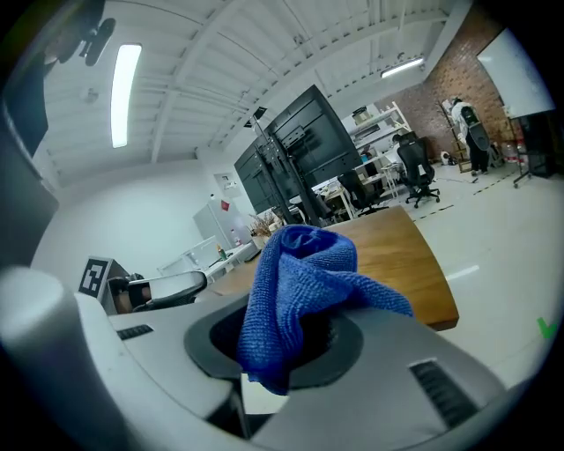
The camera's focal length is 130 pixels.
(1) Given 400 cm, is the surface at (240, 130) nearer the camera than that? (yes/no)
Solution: yes
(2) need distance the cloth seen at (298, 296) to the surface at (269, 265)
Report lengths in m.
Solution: 0.03
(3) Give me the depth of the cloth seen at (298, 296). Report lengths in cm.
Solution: 7
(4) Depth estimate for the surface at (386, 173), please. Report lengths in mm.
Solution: 2351
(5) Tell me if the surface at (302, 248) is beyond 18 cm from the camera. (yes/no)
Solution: no
